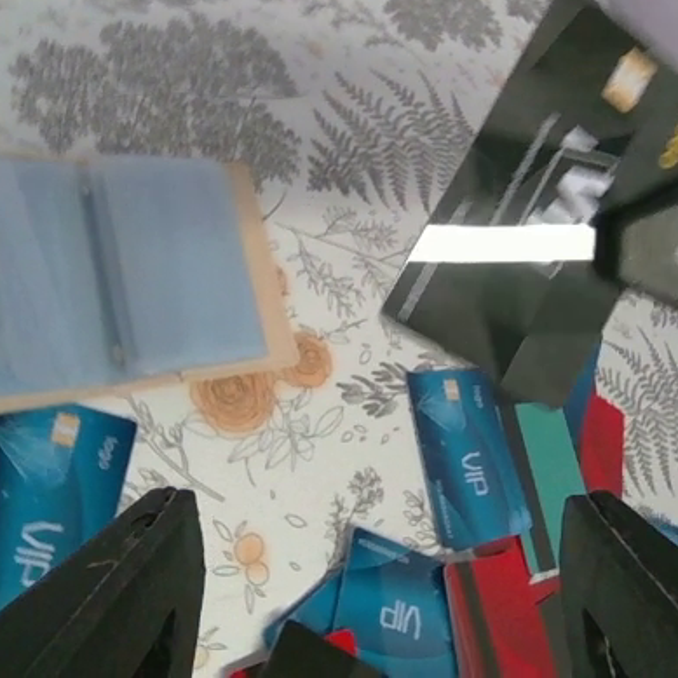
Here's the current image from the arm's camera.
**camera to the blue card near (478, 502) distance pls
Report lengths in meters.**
0.372

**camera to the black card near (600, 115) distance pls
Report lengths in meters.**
0.171

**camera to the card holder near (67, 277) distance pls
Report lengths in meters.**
0.290

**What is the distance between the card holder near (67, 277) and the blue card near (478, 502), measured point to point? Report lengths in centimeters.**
22.0

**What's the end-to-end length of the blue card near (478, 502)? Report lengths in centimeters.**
8.6

